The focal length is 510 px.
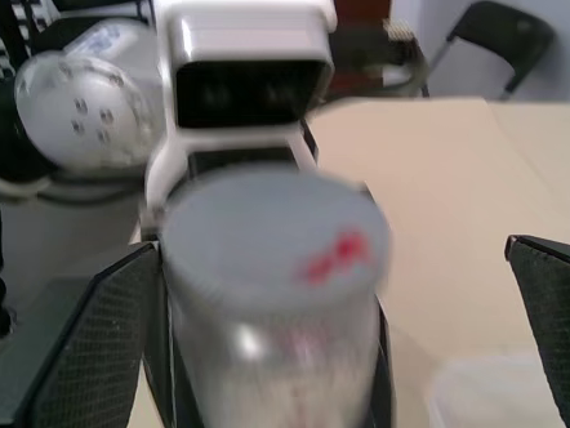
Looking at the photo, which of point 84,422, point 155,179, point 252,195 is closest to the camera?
point 84,422

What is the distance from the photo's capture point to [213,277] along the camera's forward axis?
0.09 m

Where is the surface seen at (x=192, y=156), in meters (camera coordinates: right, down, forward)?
(-0.028, -0.018, 0.158)

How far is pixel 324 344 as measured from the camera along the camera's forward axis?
0.09m

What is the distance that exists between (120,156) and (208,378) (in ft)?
0.57

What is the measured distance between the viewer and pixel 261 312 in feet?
0.27

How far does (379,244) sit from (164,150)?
0.316 ft

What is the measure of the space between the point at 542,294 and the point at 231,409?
61mm

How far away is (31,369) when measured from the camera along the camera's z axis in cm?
6.0

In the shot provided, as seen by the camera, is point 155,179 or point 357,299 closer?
point 357,299

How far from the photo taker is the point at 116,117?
0.23 metres

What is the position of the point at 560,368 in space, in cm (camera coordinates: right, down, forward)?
(4.6, 2.6, 8.3)

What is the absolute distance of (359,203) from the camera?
107mm

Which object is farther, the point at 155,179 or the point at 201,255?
the point at 155,179

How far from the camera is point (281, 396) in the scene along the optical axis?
9.1cm

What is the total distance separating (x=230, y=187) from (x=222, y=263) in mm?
28

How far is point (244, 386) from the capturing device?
0.298ft

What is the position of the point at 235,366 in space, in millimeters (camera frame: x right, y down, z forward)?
(-9, 27, 89)

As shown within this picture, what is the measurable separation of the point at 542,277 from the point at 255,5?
0.284 ft

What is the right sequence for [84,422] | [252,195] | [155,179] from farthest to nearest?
[155,179] > [252,195] > [84,422]

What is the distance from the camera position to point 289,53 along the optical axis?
12.1 cm

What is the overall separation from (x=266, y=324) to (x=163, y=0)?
0.08 m
